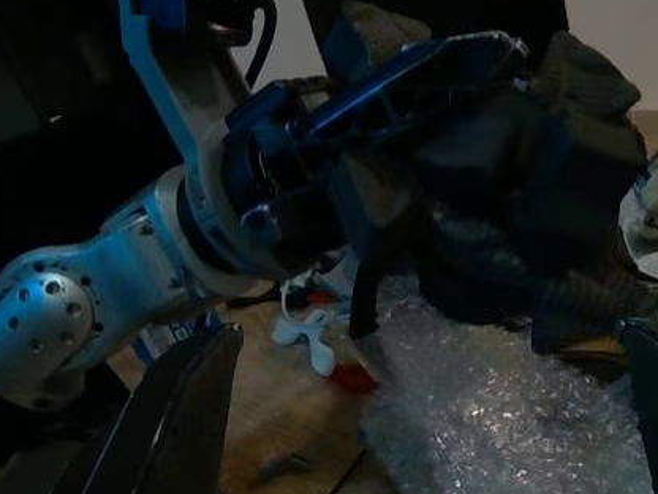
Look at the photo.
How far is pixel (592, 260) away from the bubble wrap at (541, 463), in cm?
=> Approximately 13.0 cm.
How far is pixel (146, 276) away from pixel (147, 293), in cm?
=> Approximately 0.8 cm.
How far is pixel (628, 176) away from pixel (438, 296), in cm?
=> Approximately 6.9 cm.
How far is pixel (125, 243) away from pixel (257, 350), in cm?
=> Approximately 34.9 cm.
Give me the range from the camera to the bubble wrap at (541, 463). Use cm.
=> Somewhere near 27.1 cm.
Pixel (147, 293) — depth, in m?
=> Close to 0.266 m.
